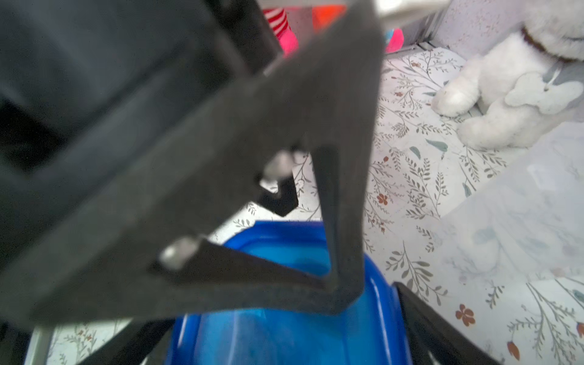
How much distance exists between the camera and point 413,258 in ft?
0.738

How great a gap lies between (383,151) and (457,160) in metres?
0.102

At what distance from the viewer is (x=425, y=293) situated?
0.207m

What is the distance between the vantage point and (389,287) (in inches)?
3.33

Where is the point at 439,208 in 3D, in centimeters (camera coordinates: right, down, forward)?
(18.7, 3.5, 25.5)

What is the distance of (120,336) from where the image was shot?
0.210 feet

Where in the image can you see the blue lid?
(284, 252)

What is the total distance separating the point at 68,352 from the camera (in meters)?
0.187

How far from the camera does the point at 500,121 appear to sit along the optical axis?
0.264 metres

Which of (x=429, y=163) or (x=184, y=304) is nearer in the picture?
(x=184, y=304)

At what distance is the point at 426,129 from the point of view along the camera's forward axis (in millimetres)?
325

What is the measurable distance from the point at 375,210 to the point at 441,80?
1.028ft

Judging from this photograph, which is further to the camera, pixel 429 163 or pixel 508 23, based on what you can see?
pixel 508 23

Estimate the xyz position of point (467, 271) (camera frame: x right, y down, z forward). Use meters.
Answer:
(0.189, 0.092, 0.217)

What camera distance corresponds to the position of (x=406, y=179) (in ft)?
0.910

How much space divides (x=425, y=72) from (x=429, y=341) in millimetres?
472

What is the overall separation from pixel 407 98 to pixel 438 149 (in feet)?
0.373

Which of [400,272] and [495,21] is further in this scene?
[495,21]
